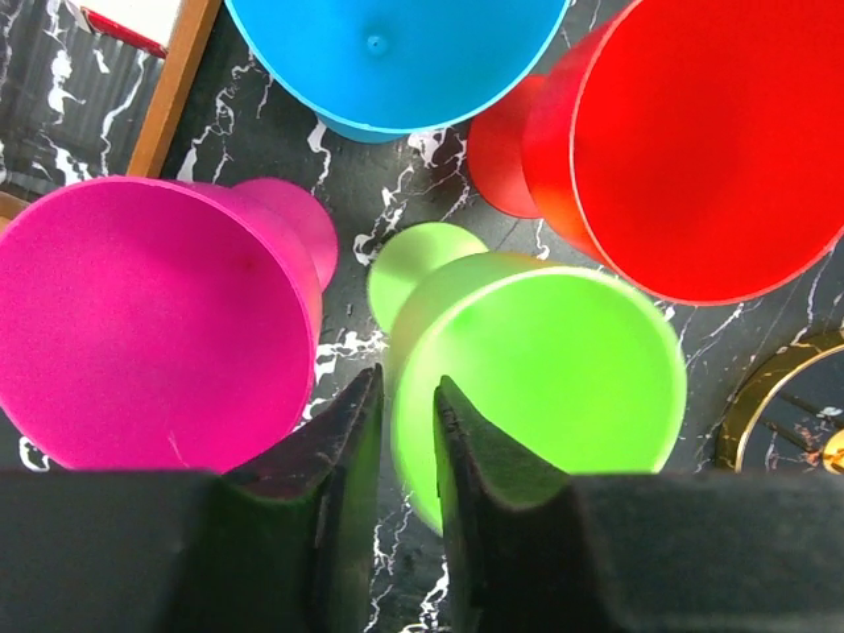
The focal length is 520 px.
Which edge of the image, left or right, should be trimmed inward to remove the red cup at <683, 144> while keeping the pink cup at <162, 302>?
right

If the green cup at <561, 352> were reflected across the gripper in the camera view, which side of the gripper would it end up on, right or left?
left

Leave the rightmost of the two items and take the other. Which one gets taken, the green cup at <561, 352> or the pink cup at <162, 302>?
the pink cup

To keep the red cup at <683, 144> in view, which half of the photo should you cover, the right or left?
left

